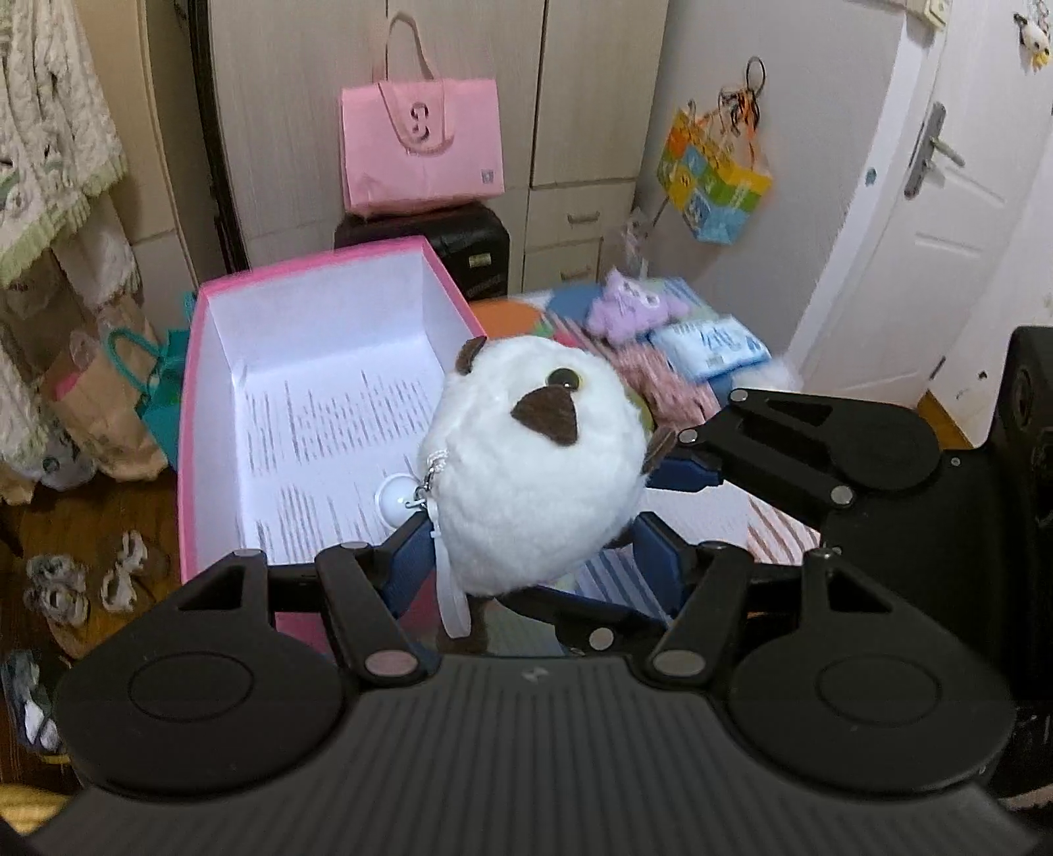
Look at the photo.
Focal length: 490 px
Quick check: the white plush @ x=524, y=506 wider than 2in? Yes.
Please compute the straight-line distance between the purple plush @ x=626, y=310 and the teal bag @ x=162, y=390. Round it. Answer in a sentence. They're about 36in apart.
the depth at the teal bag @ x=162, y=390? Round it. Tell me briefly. Estimated at 32in.
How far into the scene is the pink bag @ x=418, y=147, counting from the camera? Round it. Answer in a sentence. The pink bag @ x=418, y=147 sits about 33in away.
